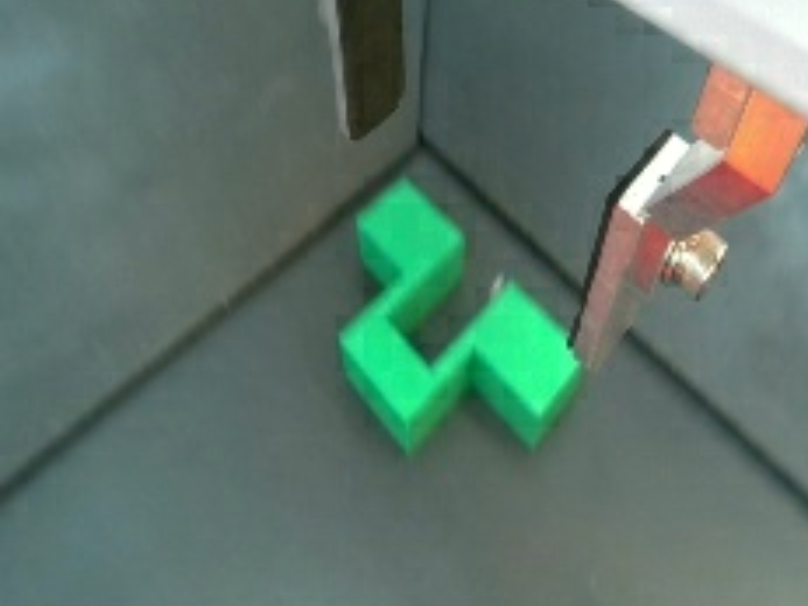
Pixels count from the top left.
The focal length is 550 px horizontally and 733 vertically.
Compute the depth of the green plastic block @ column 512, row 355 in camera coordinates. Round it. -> About 32 cm.
